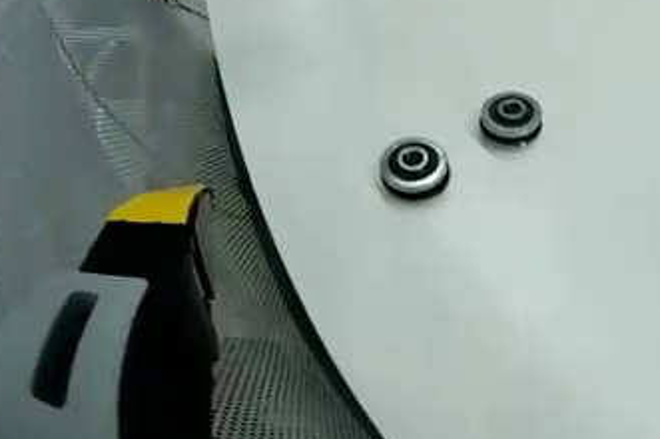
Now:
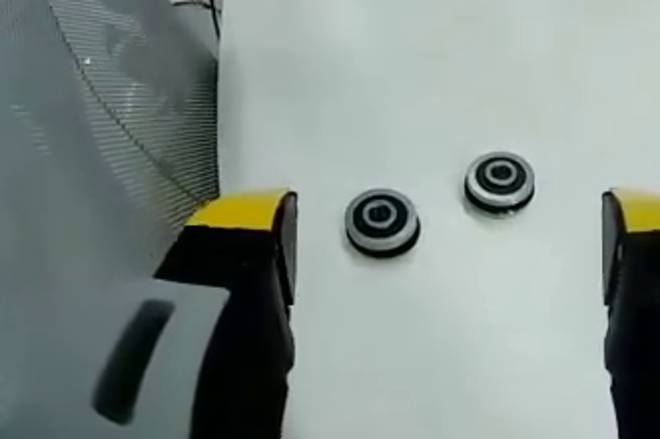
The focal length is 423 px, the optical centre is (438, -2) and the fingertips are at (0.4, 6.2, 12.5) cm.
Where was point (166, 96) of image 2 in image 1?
[167, 92]
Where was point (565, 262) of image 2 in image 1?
[581, 182]
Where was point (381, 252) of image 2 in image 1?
[417, 194]
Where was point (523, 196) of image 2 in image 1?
[533, 127]
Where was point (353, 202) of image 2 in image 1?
[387, 150]
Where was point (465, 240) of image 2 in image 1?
[487, 174]
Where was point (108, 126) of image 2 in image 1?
[111, 125]
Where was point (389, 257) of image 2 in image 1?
[424, 198]
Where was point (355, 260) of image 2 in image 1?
[392, 204]
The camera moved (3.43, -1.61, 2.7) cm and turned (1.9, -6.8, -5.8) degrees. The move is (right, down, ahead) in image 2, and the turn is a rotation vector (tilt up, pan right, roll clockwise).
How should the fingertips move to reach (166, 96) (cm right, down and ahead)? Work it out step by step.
Match in image 1: (167, 92)
Lens distortion: too large to triangulate
Depth ≈ 27.0 cm
Right of the camera ≈ -20.9 cm
Down from the camera ≈ 7.6 cm
From the fingertips = (right, down, depth) − fingertips = (-20.9, 7.6, 27.0) − (0.4, 6.2, 12.5) = (-21.3, 1.4, 14.5) cm
Would closing now pinch that exact spot? no
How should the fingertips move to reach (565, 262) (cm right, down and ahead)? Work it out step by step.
Match in image 1: (581, 182)
Lens distortion: too large to triangulate
Depth ≈ 19.9 cm
Right of the camera ≈ 7.2 cm
Down from the camera ≈ 15.0 cm
From the fingertips = (right, down, depth) − fingertips = (7.2, 15.0, 19.9) − (0.4, 6.2, 12.5) = (6.8, 8.8, 7.4) cm
Would closing now pinch that exact spot? no
